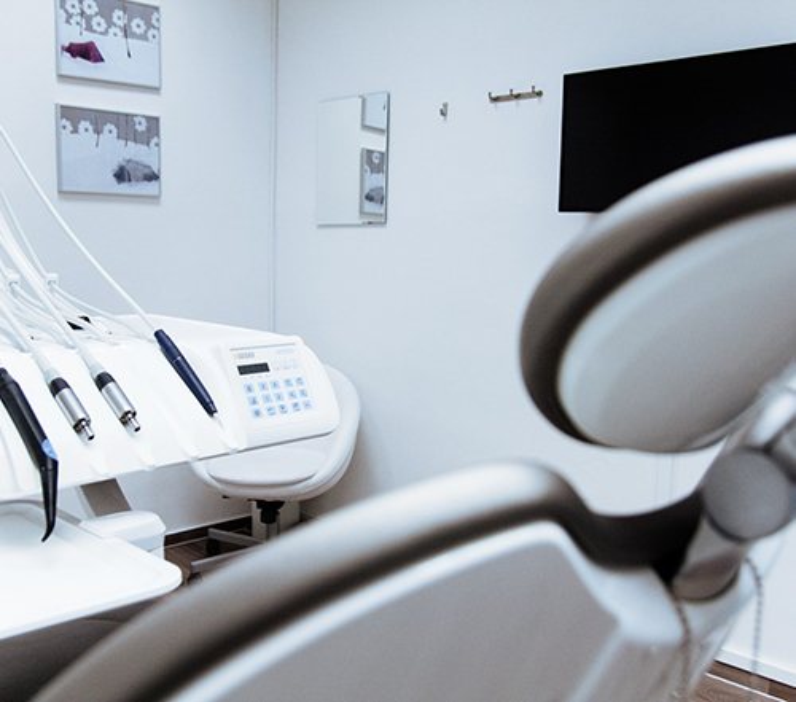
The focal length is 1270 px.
Before I do anything, I need to know how wide the control panel @ (282, 392) is. (Unit: metres) -> 0.18 m.
Test: the dental handpiece @ (185, 371) width greater than 0.01 m? -> Yes.
